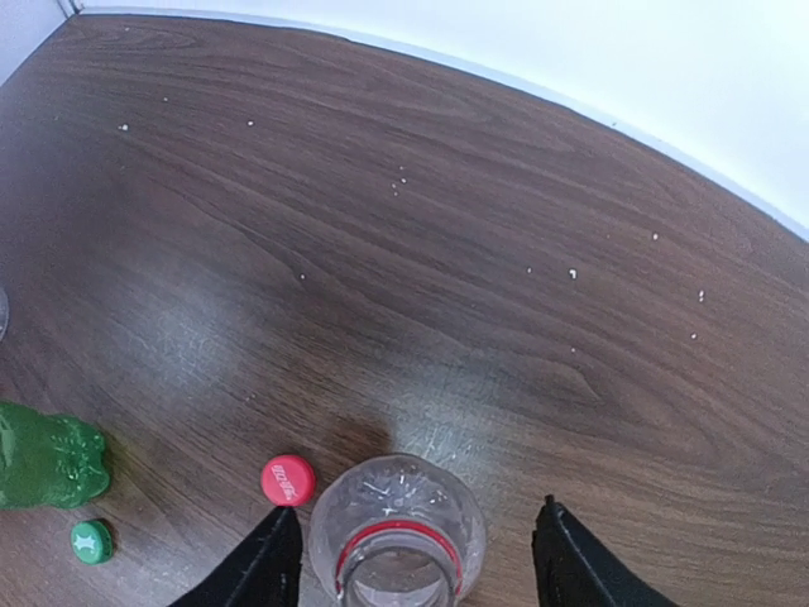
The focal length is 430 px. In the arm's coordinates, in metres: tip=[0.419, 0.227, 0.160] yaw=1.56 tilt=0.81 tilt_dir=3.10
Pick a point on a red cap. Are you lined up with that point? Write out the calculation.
Red cap: pixel (287, 477)
Going straight down, the gripper lands at: (417, 531)
Offset right in the picture ≈ -0.068 m
Offset up in the picture ≈ 0.010 m
Picture right, in the arm's axes = (cos(yaw), sin(yaw)) = (cos(1.56), sin(1.56)) = (0.011, 1.000)
Picture up, in the arm's axes = (-sin(yaw), cos(yaw)) = (-1.000, 0.011)
Move = offset right · picture right + offset up · picture up = -0.068 · (0.011, 1.000) + 0.010 · (-1.000, 0.011) = (-0.011, -0.068) m
Goal = tip + move = (0.419, 0.227) + (-0.011, -0.068) = (0.408, 0.159) m
Length of the move = √((-0.011)² + (-0.068)²) = 0.069 m
Lined up (within 0.02 m)? 0.069 ≥ 0.02, so no
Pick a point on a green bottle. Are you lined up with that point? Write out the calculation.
Green bottle: pixel (52, 454)
Going straight down, the gripper lands at: (417, 531)
Offset right in the picture ≈ -0.196 m
Offset up in the picture ≈ 0.005 m
Picture right, in the arm's axes = (cos(yaw), sin(yaw)) = (cos(1.56), sin(1.56)) = (0.011, 1.000)
Picture up, in the arm's axes = (-sin(yaw), cos(yaw)) = (-1.000, 0.011)
Move = offset right · picture right + offset up · picture up = -0.196 · (0.011, 1.000) + 0.005 · (-1.000, 0.011) = (-0.007, -0.196) m
Goal = tip + move = (0.419, 0.227) + (-0.007, -0.196) = (0.412, 0.031) m
Length of the move = √((-0.007)² + (-0.196)²) = 0.196 m
Lined up (within 0.02 m)? 0.196 ≥ 0.02, so no
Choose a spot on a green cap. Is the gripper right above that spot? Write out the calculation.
Green cap: pixel (91, 538)
Going straight down, the gripper lands at: (417, 531)
Offset right in the picture ≈ -0.205 m
Offset up in the picture ≈ -0.047 m
Picture right, in the arm's axes = (cos(yaw), sin(yaw)) = (cos(1.56), sin(1.56)) = (0.011, 1.000)
Picture up, in the arm's axes = (-sin(yaw), cos(yaw)) = (-1.000, 0.011)
Move = offset right · picture right + offset up · picture up = -0.205 · (0.011, 1.000) + (-0.047) · (-1.000, 0.011) = (0.045, -0.206) m
Goal = tip + move = (0.419, 0.227) + (0.045, -0.206) = (0.464, 0.021) m
Length of the move = √(0.045² + (-0.206)²) = 0.211 m
Lined up (within 0.02 m)? 0.211 ≥ 0.02, so no
